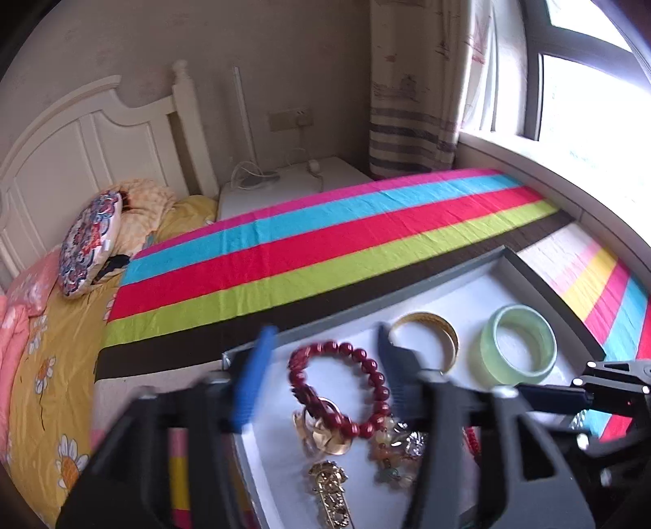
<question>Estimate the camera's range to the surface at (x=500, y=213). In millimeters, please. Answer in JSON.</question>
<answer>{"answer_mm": 332}</answer>
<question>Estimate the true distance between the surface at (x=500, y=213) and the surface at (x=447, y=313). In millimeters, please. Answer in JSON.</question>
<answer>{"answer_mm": 256}</answer>
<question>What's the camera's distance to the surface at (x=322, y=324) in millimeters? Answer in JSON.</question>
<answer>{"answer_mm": 184}</answer>
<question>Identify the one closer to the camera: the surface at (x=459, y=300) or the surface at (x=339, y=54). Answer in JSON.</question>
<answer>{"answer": "surface at (x=459, y=300)"}</answer>
